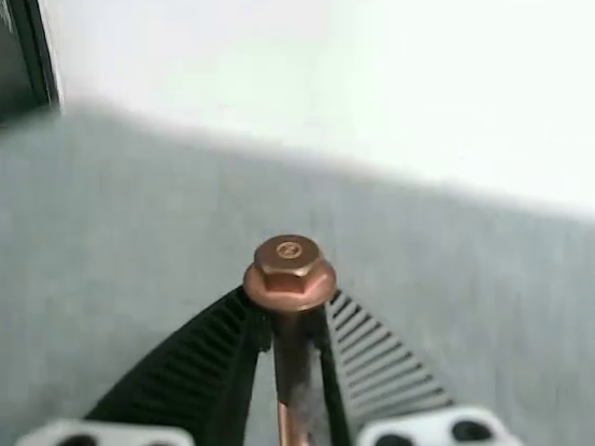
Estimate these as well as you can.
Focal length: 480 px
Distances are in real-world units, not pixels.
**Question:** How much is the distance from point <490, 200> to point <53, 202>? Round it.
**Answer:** Estimated: 40 centimetres.

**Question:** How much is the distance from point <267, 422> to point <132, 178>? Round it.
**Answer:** Estimated: 29 centimetres.

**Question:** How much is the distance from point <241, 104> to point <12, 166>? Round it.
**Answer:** Estimated: 23 centimetres.

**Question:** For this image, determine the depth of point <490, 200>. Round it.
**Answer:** Point <490, 200> sits about 46 centimetres away.

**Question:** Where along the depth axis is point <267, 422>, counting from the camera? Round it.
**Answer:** Approximately 25 centimetres.

